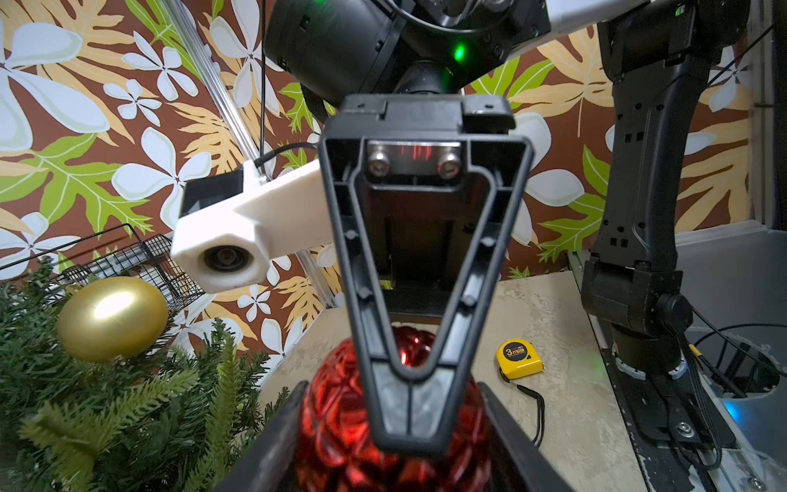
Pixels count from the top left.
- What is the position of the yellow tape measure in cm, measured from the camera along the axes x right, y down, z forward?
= (19.0, 16.4, 40.5)
